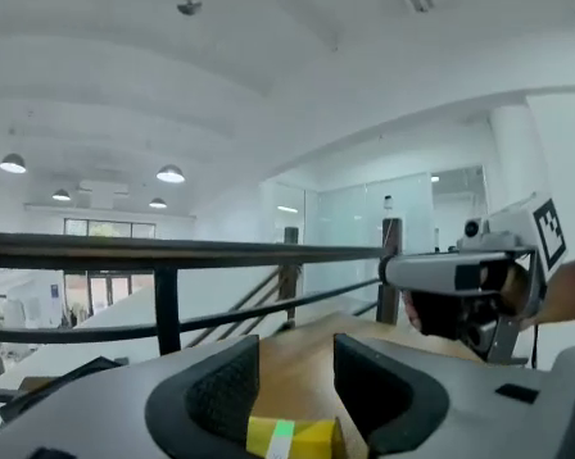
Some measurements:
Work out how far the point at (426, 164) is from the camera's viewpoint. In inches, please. 133.4 inches, roughly.
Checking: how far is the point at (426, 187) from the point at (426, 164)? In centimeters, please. Roughly 49.7 centimeters.
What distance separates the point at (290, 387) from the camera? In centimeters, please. Roughly 30.0 centimeters.
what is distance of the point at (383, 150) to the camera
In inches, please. Looks like 159.8 inches.
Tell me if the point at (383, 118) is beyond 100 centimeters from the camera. yes
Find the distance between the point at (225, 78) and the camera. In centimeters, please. That's 309.3 centimeters.
